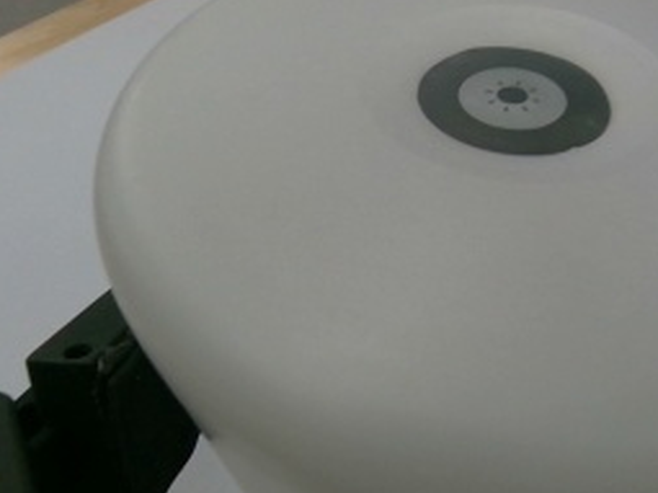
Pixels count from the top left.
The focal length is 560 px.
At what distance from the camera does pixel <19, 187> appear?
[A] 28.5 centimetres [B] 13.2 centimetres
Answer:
A
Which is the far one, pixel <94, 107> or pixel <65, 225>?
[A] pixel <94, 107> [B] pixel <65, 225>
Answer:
A
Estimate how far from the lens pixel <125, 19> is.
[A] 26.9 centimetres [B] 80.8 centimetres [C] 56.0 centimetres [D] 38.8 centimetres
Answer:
D
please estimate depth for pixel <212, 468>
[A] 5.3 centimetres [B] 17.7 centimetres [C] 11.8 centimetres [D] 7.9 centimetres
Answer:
B
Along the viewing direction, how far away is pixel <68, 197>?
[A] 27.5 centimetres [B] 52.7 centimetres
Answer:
A
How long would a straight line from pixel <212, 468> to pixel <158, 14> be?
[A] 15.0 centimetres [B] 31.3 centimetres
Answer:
B
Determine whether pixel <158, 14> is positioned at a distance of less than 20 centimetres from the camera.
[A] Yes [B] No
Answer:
B
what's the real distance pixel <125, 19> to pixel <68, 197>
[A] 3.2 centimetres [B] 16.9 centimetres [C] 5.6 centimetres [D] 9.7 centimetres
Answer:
B
